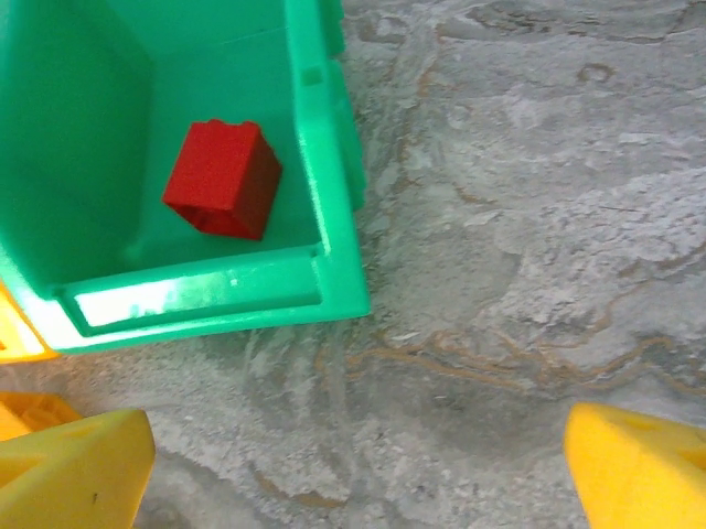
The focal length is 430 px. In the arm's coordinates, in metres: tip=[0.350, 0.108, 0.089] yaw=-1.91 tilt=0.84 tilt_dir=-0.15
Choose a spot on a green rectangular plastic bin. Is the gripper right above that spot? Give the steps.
Green rectangular plastic bin: pixel (325, 165)
Where the gripper would land: (400, 431)
Error right in the picture ≈ -0.007 m
Error up in the picture ≈ 0.069 m
Picture right, in the arm's axes = (cos(yaw), sin(yaw)) = (cos(-1.91), sin(-1.91)) = (-0.333, -0.943)
Picture up, in the arm's axes = (-sin(yaw), cos(yaw)) = (0.943, -0.333)
Move = error right * picture right + error up * picture up = -0.007 * (-0.333, -0.943) + 0.069 * (0.943, -0.333) = (0.067, -0.016) m
Target = tip + move = (0.350, 0.108) + (0.067, -0.016) = (0.417, 0.092) m
Length of the move = sqrt(0.067^2 + (-0.016)^2) = 0.069 m
Lined up (within 0.02 m)? 0.069 >= 0.02, so no
